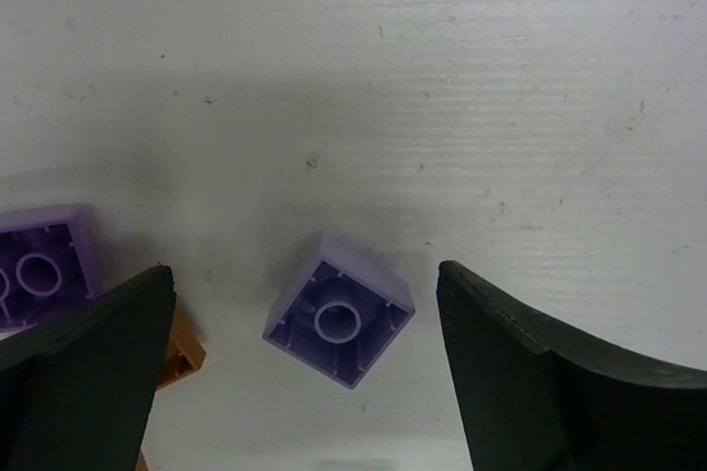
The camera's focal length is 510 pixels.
Can you confirm the purple brick at pixel <341, 308> lies to the right of the end effector?
(A) No
(B) Yes
B
the depth at the purple brick at pixel <341, 308>?
(A) 3 inches
(B) 6 inches
(C) 11 inches
(D) 20 inches
B
